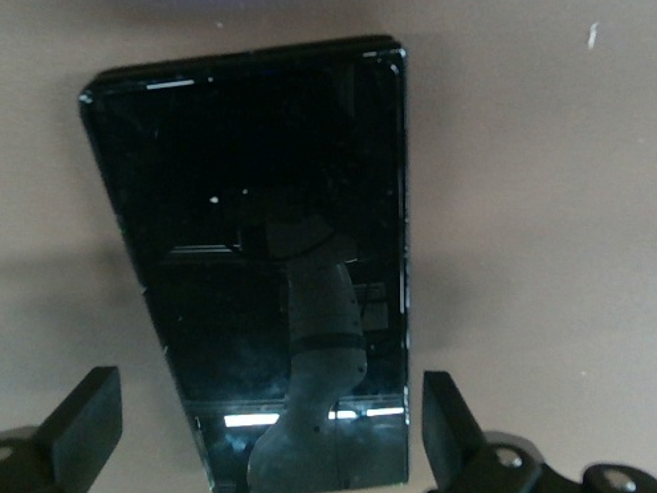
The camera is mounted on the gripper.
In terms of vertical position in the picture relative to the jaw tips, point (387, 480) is further down.
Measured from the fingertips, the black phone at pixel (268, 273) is 5.0cm away.
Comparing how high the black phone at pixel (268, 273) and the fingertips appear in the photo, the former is higher.
